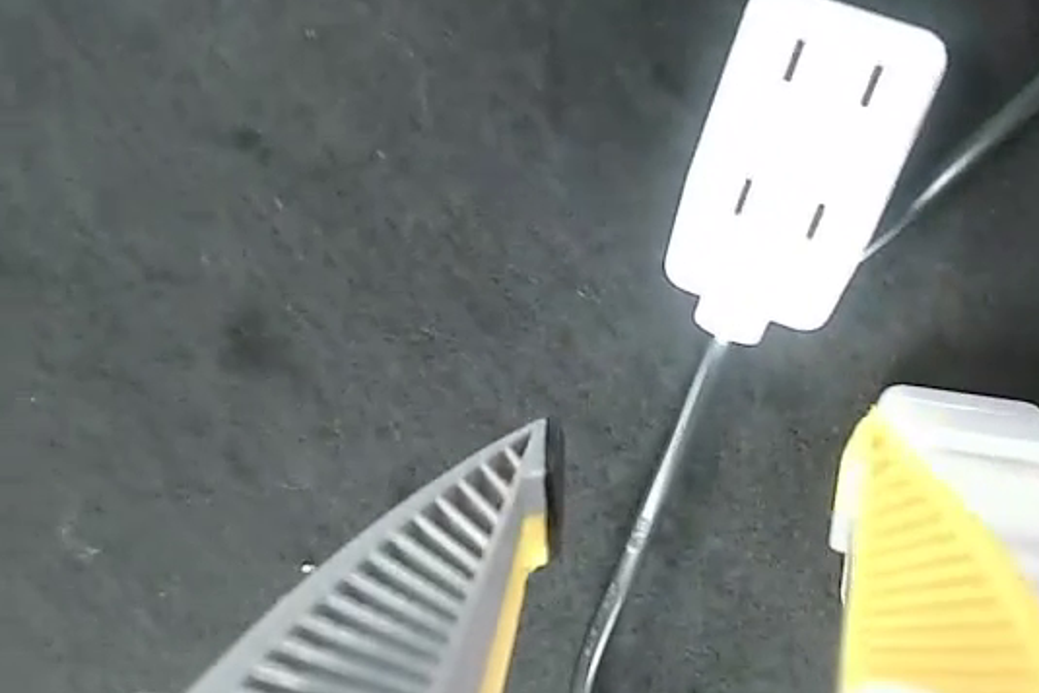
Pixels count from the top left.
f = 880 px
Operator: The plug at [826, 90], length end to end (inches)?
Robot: 2.2 inches.
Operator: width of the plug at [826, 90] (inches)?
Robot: 1.2 inches.
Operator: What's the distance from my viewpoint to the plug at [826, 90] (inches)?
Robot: 5.3 inches.
